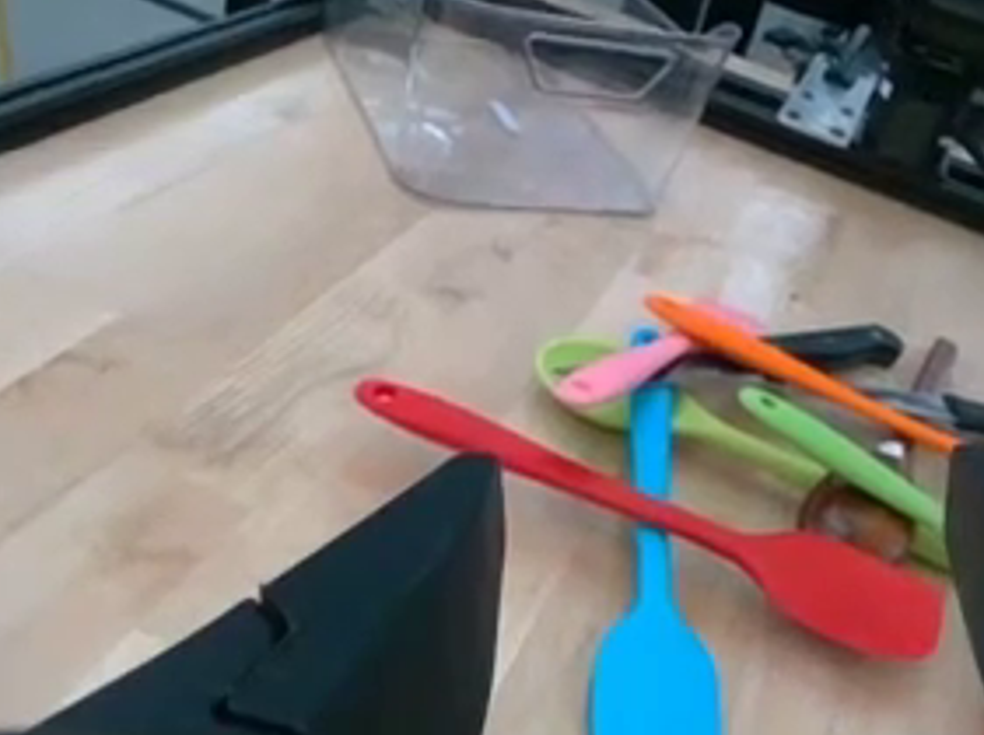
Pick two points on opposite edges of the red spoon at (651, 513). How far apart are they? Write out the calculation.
Physical span ≈ 20.7 cm
Edges: (357, 387), (936, 635)
Apparent span = √((936 − 357)² + (635 − 387)²) = 630 px
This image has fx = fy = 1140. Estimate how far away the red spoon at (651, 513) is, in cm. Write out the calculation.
Distance = focal length × physical span / apparent span = 1140 × 20.7 / 630 = 37.5 cm
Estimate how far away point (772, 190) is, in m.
0.689
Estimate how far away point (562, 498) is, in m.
0.397
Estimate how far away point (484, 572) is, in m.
0.094
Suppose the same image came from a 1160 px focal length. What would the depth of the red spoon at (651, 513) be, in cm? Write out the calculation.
Distance = focal length × physical span / apparent span = 1160 × 20.7 / 630 = 38.1 cm
